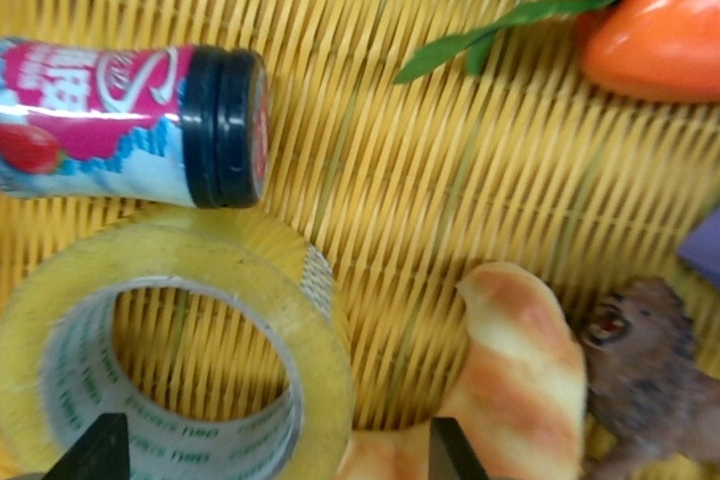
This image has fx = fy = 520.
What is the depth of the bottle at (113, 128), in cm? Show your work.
True size ≈ 4.1 cm
Edge pixels: (111, 195), (116, 50)
Apparent size = sqrt((116 - 111)^2 + (195 - 50)^2) = 145 px
Depth = focal length * true size / apparent size = 520 * 4.1 / 145 = 14.7 cm
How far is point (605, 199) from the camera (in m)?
0.184
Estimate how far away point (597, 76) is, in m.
0.151
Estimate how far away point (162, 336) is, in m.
0.207
